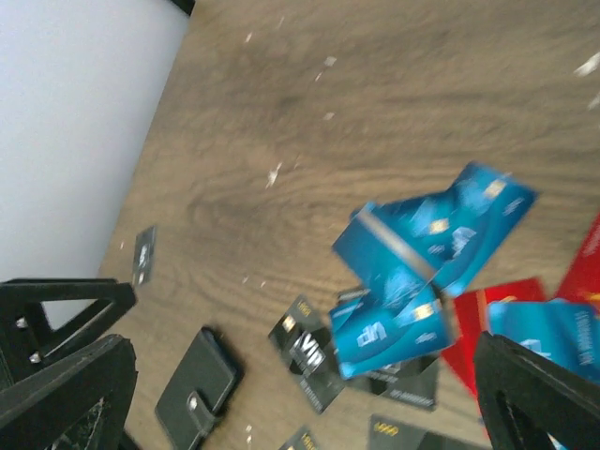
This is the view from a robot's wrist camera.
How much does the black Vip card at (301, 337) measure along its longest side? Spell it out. eight centimetres
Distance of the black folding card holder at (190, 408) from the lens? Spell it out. thirty-five centimetres
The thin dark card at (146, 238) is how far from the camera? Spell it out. fifty-three centimetres
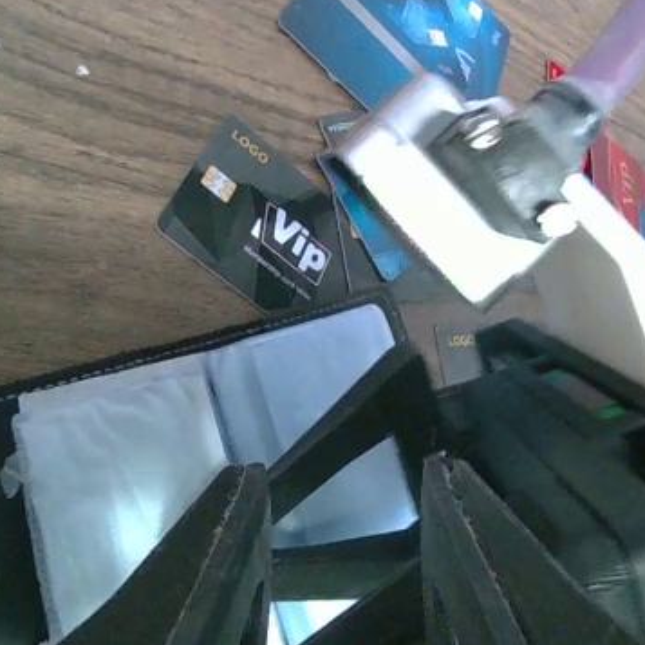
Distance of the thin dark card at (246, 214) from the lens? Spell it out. twenty-three centimetres
